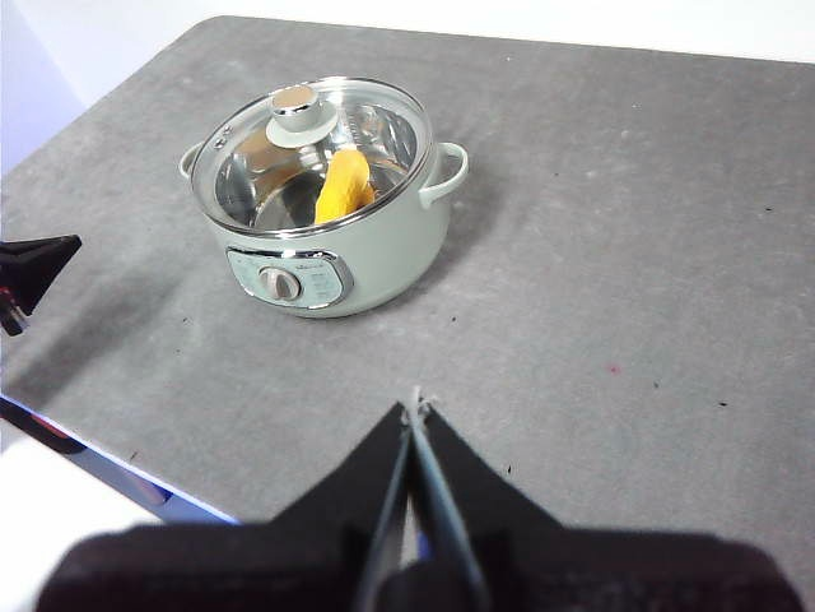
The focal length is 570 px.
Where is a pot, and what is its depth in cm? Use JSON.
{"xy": [256, 175], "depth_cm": 62.2}
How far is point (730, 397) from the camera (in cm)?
47.6
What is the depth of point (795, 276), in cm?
53.7
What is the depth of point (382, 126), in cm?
59.6
